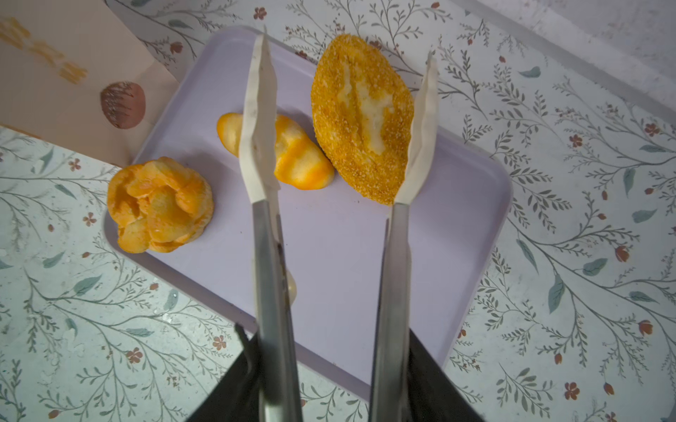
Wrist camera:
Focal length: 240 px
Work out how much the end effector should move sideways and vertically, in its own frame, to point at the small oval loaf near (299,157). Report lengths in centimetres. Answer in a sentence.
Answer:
The sideways and vertical offset from the gripper's axis to the small oval loaf near (299,157) is 3.3 centimetres to the left and 2.2 centimetres up.
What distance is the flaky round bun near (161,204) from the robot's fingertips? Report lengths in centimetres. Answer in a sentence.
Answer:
The straight-line distance between the gripper tips and the flaky round bun near (161,204) is 20.1 centimetres.
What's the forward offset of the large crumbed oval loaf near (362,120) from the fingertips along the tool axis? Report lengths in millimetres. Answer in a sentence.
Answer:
In the gripper's forward direction, the gap from the tips to the large crumbed oval loaf near (362,120) measures 157 millimetres.
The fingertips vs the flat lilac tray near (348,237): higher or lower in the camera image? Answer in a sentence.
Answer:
In the camera image, the fingertips appear lower than the flat lilac tray near (348,237).
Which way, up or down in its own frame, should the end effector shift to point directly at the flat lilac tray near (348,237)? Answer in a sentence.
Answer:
To aim directly at the flat lilac tray near (348,237), the end effector must shift, in its own frame, down.
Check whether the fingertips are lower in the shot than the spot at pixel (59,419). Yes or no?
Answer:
No.
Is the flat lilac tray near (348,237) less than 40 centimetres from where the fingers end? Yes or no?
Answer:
Yes
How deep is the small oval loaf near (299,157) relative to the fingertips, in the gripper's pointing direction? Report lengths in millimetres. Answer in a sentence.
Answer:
Ignoring sideways offset, the small oval loaf near (299,157) is ahead of the fingertips along the approach axis by 169 millimetres.
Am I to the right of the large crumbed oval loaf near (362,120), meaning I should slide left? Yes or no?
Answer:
No
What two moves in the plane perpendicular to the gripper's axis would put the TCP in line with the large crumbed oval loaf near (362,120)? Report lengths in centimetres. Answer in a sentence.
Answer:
To line the gripper up with the large crumbed oval loaf near (362,120) in its own frame, it should move 2.6 centimetres to the right and 5.6 centimetres up.
